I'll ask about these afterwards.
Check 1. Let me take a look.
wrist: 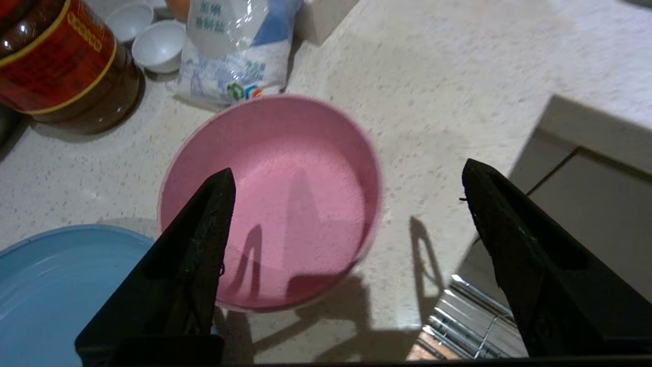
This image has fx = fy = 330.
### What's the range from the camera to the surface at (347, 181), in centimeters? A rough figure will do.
23

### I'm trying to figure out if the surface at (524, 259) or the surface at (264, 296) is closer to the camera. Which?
surface at (524, 259)

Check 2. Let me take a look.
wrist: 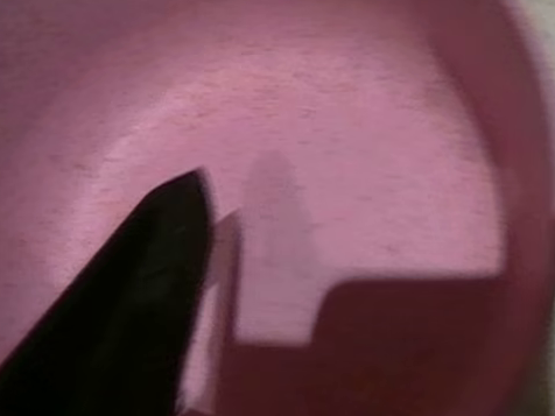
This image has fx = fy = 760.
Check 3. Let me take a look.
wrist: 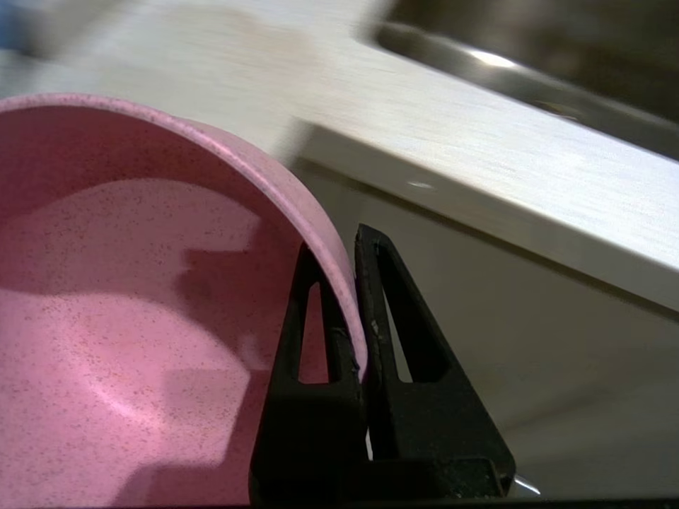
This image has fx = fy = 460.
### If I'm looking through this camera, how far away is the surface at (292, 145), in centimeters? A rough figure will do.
35

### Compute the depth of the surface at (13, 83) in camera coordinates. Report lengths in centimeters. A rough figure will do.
31

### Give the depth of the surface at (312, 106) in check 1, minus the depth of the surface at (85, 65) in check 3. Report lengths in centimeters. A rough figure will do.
-13

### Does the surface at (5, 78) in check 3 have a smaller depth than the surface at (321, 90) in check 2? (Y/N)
N

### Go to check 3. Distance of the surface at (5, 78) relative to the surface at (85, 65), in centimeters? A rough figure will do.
6

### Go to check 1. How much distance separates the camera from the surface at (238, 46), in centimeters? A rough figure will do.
26

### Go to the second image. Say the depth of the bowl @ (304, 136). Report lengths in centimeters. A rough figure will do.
17

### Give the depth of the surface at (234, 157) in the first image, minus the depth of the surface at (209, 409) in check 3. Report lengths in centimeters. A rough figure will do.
6

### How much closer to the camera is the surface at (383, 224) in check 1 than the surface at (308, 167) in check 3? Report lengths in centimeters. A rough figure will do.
13

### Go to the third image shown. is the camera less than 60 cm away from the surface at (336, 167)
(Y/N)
Y

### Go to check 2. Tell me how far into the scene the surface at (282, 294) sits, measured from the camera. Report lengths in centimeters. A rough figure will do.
17

